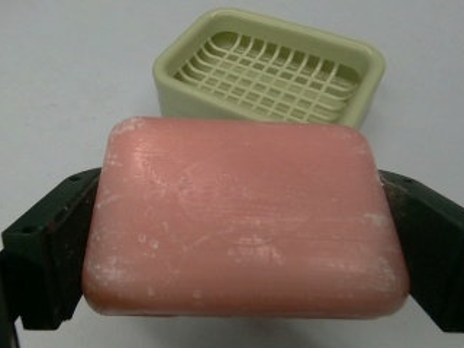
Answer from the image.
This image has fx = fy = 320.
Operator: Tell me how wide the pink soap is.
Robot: The pink soap is roughly 4.9cm across.
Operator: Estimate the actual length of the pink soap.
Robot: Lengthwise, the pink soap comes in at around 7.1cm.
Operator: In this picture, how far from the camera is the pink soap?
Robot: The distance between the lens and the pink soap is 7.2cm.
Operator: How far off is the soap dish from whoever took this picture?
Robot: The distance from the camera to the soap dish is 20.5cm.
